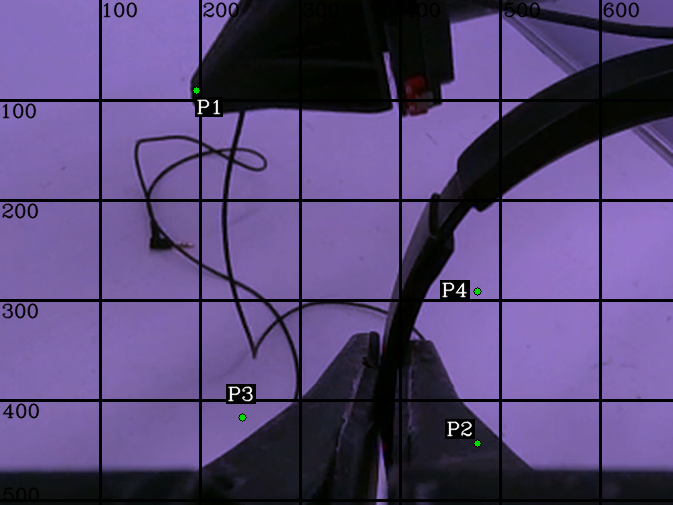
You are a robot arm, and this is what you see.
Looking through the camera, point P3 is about 17.2in away.
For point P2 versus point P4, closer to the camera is point P2.
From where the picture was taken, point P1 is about 11.6in away.
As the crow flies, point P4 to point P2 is 17.4in.
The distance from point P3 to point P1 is 8.5in.
